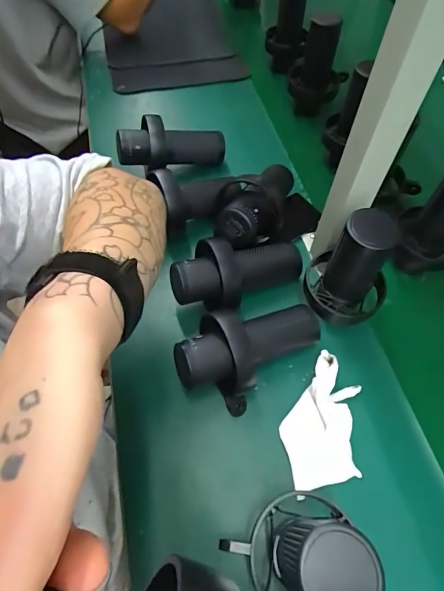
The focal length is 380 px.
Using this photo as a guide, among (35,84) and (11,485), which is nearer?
(11,485)

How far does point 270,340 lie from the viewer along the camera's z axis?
1.464ft

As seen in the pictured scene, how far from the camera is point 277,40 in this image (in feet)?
2.304

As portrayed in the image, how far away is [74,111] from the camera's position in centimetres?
86.9

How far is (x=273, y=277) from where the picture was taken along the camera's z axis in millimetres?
515

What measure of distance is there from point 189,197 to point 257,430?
327mm

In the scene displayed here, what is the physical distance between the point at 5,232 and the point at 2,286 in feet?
0.156

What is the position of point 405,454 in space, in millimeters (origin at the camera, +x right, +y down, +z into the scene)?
(203, 175, 422)

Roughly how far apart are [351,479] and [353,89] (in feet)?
1.785

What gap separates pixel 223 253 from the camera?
18.20 inches

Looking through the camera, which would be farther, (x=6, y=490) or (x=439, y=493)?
(x=439, y=493)

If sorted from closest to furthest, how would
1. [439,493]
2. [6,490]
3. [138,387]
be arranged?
[6,490] → [439,493] → [138,387]

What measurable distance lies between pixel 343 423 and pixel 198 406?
17.2 centimetres

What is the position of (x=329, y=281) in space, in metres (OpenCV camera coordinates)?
(0.131, -0.017, 0.451)

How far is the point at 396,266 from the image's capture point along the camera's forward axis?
0.555 metres

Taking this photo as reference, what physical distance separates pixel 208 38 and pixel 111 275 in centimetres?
104.6

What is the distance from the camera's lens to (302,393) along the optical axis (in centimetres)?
46.3

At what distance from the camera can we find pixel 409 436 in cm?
42.9

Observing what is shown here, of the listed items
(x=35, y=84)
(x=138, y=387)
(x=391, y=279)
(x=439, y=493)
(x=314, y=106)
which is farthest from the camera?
(x=35, y=84)

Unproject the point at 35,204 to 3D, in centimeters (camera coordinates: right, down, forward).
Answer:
(-13.1, -6.4, 26.6)

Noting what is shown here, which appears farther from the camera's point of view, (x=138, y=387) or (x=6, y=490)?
(x=138, y=387)

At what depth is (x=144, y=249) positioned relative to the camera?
260 mm

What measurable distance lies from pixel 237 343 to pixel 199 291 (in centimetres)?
8.9
